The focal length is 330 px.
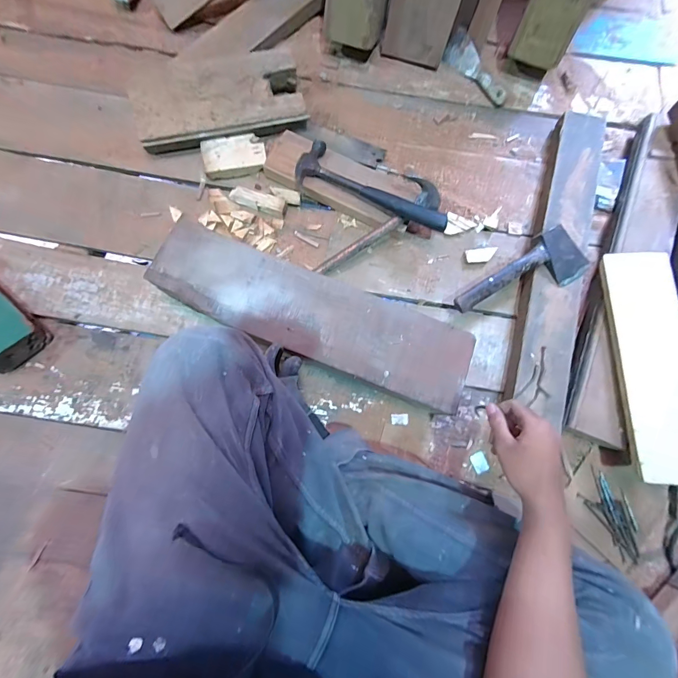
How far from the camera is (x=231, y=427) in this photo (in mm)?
348

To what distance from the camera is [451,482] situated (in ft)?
1.659

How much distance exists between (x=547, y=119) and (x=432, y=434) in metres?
0.805

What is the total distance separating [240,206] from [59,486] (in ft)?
2.059

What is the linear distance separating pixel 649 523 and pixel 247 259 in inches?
33.83

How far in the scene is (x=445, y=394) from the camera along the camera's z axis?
557mm

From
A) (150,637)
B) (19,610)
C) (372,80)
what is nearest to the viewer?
(150,637)

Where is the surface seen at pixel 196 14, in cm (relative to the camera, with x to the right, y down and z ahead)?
(-34.6, -78.5, 80.6)

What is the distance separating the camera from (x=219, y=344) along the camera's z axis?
0.365m

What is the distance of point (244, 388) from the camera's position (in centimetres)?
36.6

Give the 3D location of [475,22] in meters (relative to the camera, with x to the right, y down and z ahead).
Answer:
(0.310, -0.721, 0.764)

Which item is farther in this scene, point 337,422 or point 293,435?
point 337,422

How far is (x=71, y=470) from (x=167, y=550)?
0.418 meters

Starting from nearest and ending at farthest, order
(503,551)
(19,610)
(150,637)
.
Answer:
(150,637), (503,551), (19,610)

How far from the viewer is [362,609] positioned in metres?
0.344

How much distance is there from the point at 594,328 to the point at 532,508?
0.444 m

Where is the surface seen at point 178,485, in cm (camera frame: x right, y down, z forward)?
(-16.2, 14.7, 33.2)

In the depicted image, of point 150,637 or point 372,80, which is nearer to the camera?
point 150,637

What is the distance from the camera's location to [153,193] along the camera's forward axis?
2.438 feet

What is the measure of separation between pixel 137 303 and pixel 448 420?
2.133 feet

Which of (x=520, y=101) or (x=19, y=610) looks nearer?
(x=19, y=610)

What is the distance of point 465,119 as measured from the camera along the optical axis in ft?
2.592

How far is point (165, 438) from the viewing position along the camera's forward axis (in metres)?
0.336
